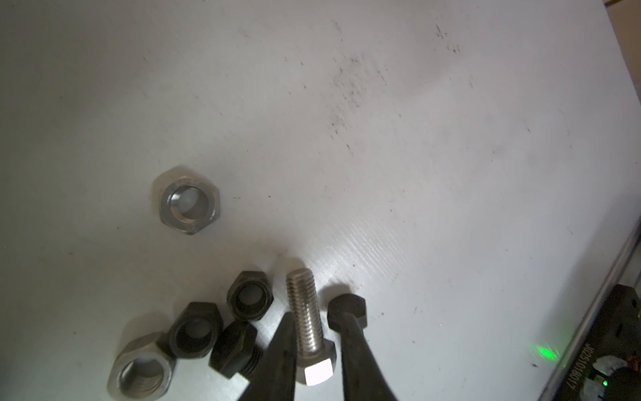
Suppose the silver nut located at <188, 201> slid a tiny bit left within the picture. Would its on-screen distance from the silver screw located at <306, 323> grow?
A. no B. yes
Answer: B
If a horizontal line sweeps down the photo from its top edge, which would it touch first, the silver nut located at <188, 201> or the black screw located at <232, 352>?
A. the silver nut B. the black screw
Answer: A
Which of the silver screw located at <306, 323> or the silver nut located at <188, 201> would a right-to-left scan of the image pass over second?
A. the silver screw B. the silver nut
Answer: B
